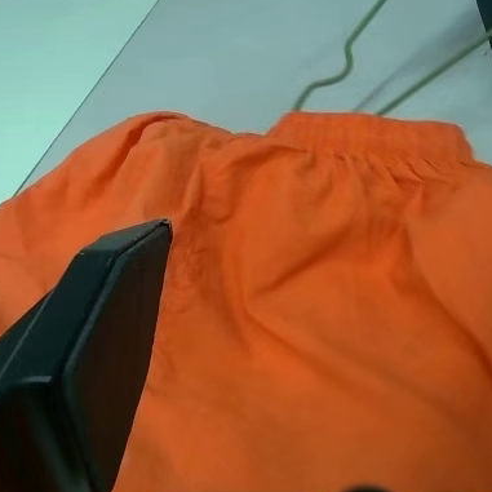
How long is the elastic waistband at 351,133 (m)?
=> 0.125
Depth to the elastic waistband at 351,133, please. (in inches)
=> 12.8
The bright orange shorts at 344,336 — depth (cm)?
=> 24.8
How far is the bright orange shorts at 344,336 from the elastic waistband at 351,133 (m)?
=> 0.136
